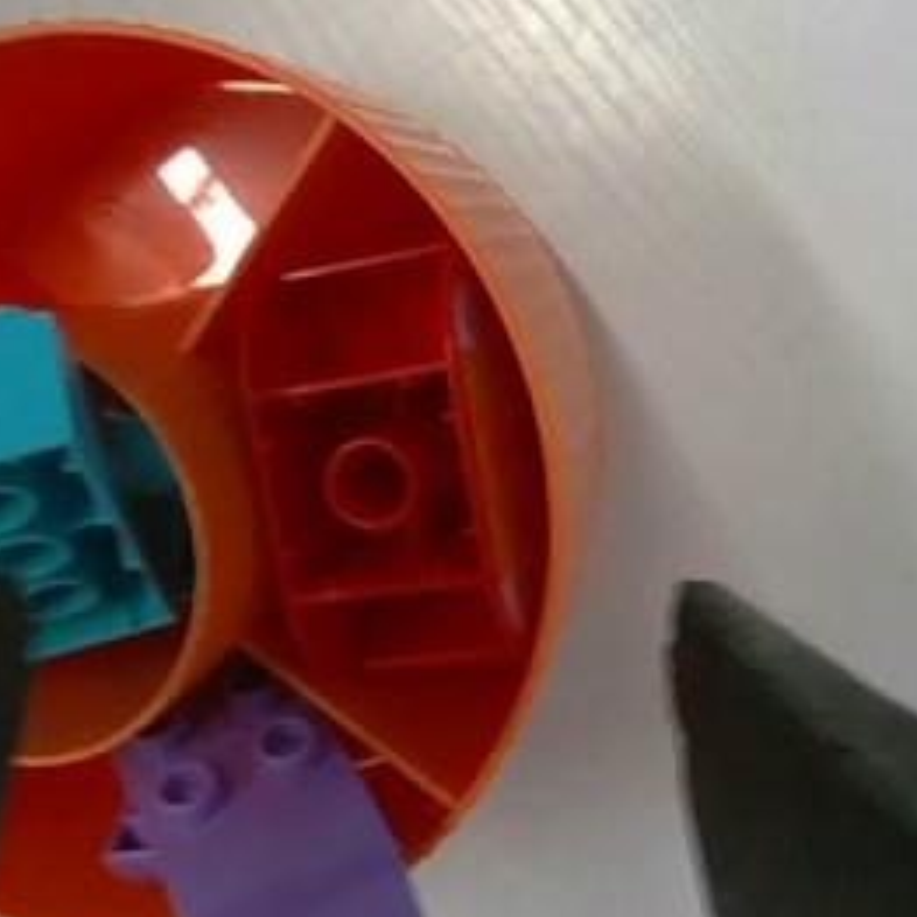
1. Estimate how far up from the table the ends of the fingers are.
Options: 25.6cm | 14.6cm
14.6cm
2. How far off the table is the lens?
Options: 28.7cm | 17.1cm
28.7cm
